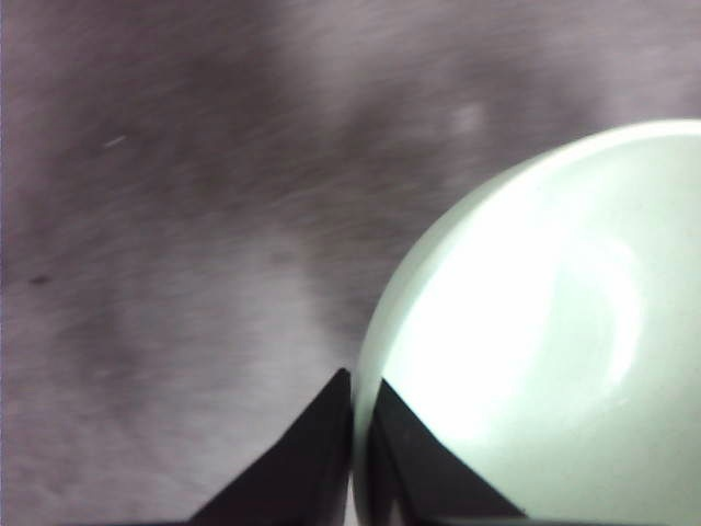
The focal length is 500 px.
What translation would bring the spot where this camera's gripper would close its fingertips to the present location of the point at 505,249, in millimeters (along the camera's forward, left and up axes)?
(29, -44, 34)

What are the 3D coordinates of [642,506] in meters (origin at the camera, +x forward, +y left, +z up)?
(0.150, -0.085, -0.073)

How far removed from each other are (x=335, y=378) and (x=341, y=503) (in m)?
0.03

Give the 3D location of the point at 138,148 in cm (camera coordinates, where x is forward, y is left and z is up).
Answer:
(15.8, 7.0, 3.6)

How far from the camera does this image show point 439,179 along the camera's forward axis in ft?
0.62

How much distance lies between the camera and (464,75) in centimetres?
18.8

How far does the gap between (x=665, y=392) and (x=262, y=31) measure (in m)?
0.18

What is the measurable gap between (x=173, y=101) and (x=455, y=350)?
119 mm

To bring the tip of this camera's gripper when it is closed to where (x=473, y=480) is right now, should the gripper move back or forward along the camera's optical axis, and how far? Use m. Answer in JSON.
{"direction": "back", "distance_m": 0.048}

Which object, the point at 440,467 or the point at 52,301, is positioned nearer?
the point at 440,467

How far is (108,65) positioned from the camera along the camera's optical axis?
0.15m

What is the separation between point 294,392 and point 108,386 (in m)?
0.06

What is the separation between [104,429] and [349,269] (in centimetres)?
9.6

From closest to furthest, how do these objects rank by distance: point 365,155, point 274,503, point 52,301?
point 274,503
point 52,301
point 365,155

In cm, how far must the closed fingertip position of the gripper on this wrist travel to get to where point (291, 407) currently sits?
6.5

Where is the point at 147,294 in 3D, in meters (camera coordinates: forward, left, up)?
(0.162, 0.069, -0.010)

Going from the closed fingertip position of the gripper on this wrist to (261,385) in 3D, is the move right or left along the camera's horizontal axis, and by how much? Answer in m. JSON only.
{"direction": "left", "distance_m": 0.035}

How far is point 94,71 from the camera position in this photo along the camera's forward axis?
15.3cm

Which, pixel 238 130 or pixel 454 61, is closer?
pixel 238 130

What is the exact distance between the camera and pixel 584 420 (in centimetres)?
16.3

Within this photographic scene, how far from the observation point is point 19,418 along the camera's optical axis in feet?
0.51

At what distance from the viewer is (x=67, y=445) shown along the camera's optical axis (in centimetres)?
15.9

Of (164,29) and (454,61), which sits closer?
(164,29)

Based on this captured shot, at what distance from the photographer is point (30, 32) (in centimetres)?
14.7

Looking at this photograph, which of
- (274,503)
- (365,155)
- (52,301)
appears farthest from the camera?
(365,155)

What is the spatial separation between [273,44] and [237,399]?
0.399 ft

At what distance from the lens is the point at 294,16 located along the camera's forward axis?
168 millimetres
